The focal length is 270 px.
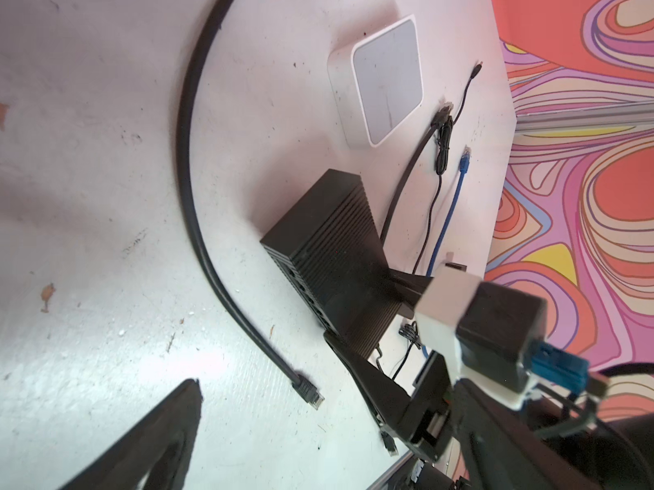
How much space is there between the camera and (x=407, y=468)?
46.0 cm

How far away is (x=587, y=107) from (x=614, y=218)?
0.840 ft

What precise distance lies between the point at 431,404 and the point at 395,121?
0.671 feet

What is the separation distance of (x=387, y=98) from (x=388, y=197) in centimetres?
9.6

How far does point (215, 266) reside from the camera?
0.526 ft

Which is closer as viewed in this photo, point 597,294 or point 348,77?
point 348,77

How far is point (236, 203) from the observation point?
0.163 meters

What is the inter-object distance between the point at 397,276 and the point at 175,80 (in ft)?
0.620

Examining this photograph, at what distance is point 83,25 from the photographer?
0.104m

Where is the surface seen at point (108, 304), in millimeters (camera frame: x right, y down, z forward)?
(-100, 25, 125)

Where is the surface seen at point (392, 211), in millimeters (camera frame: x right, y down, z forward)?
(69, -33, 290)

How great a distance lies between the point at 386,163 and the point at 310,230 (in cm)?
15.9

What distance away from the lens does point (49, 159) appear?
104mm

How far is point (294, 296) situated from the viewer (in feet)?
0.696

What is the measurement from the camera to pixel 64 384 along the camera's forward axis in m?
0.119

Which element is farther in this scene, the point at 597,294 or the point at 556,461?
the point at 597,294

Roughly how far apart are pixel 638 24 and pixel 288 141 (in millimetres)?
672

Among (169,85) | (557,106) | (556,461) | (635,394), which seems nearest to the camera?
(556,461)

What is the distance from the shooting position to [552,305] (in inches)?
25.76

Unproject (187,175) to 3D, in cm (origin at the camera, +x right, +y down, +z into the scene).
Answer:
(-7.0, -3.2, 13.6)

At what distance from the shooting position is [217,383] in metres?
0.175

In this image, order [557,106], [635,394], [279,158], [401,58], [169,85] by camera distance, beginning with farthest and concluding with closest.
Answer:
[557,106] → [635,394] → [401,58] → [279,158] → [169,85]

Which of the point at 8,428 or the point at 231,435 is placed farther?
the point at 231,435
